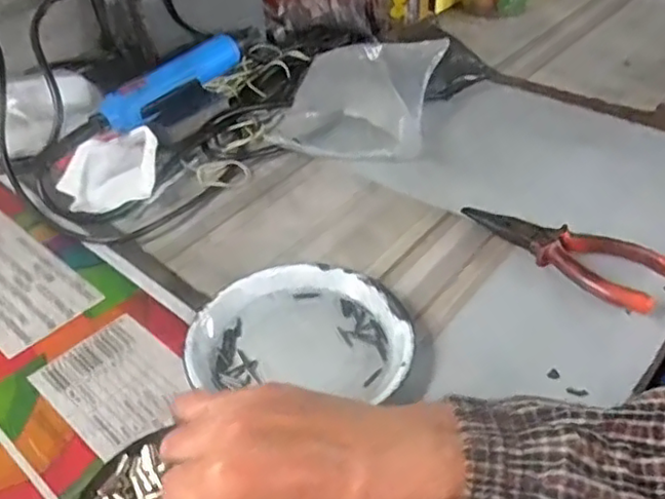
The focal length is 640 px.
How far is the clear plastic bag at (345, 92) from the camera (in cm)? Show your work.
Edge pixels: (265, 138), (447, 39)
Actual size: about 19.5 cm
Size in pixels = sqrt((447 - 265)^2 + (138 - 39)^2) = 207 px
Depth = focal length * actual size / size in pixels = 640 * 19.5 / 207 = 60.3 cm
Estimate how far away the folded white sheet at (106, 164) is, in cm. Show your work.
Edge pixels: (56, 184), (154, 184)
Actual size: about 8.2 cm
Size in pixels = 154 - 56 = 98 px
Depth = focal length * actual size / size in pixels = 640 * 8.2 / 98 = 53.6 cm
